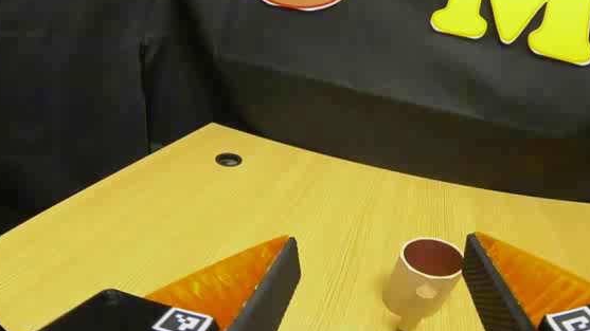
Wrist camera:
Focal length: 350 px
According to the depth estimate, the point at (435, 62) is 0.524m from the camera.
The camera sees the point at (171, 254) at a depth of 0.356m.
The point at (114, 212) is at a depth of 0.396m.
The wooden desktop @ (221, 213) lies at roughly 0.443m from the camera.
